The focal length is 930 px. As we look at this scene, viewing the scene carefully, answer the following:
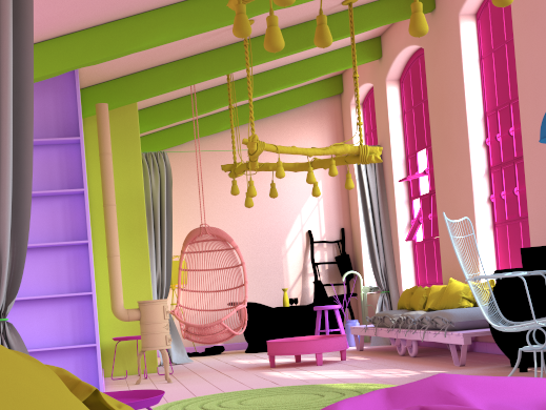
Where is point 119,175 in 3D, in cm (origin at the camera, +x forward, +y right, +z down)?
(1079, -176, -34)

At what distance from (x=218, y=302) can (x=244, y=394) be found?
727 centimetres

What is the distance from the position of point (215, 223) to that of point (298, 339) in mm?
4053

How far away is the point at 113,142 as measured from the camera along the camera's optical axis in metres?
10.8

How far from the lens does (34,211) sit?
28.4 ft

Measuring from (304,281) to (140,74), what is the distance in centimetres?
540

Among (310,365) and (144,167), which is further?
(144,167)

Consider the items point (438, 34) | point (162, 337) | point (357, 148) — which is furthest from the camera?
point (438, 34)

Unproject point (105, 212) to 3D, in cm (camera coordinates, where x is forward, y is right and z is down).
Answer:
(930, -165, 8)

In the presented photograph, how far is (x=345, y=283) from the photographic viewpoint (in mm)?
14242

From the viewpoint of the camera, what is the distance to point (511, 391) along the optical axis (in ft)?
8.71

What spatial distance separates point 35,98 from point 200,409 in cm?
395

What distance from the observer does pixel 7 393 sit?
103cm

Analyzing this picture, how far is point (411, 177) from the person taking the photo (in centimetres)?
1173

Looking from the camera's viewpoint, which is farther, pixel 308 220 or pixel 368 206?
pixel 308 220

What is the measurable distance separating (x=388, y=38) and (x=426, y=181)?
6.34ft

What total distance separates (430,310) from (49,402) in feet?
29.5

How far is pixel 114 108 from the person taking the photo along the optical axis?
1001cm

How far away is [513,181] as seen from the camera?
938 cm

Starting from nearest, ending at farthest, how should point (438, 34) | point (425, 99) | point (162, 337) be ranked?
point (162, 337)
point (438, 34)
point (425, 99)

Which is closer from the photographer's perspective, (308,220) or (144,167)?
(144,167)

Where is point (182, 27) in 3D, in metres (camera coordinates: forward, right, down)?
(8.05, -0.76, -1.49)

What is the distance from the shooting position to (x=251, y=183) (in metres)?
9.59
